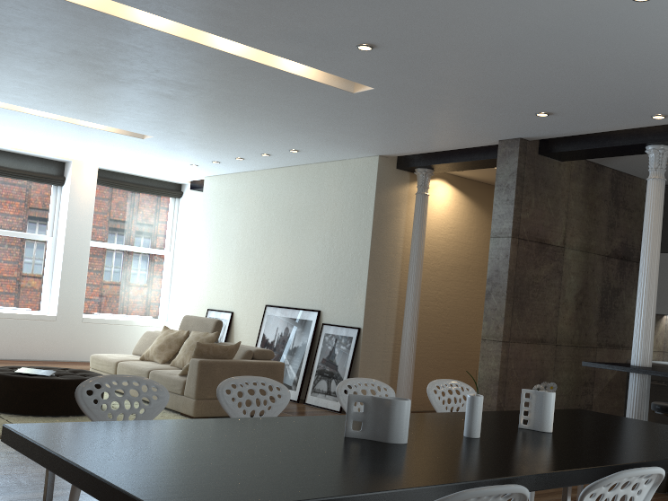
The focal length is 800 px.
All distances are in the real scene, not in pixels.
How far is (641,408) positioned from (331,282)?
4.07 meters

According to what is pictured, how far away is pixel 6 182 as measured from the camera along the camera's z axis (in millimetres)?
11907

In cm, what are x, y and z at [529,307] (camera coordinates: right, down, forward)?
(193, 56, 778)

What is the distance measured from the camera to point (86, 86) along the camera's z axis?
742 cm

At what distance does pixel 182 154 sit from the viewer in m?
10.6

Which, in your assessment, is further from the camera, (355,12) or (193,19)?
(193,19)

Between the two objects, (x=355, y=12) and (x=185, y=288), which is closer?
(x=355, y=12)

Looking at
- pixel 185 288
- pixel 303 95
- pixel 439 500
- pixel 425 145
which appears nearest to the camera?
pixel 439 500

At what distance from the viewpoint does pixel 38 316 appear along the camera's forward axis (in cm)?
1181

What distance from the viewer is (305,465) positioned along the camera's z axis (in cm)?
245

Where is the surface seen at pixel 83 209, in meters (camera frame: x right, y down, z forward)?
(-3.77, -0.61, 12.24)

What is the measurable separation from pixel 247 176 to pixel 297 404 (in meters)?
3.60

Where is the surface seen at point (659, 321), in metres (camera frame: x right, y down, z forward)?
(3.90, 0.85, 9.35)

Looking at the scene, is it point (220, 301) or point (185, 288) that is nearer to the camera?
point (220, 301)

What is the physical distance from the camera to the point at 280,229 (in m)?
10.7

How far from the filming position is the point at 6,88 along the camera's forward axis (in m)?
7.82

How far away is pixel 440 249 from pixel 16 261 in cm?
634

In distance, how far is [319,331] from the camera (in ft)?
32.0

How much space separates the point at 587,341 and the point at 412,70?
4031mm

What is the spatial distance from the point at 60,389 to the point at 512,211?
4.45m

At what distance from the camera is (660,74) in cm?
540

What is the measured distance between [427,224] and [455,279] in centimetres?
86

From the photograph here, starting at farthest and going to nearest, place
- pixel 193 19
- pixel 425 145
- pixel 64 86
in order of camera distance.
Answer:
pixel 425 145 > pixel 64 86 > pixel 193 19
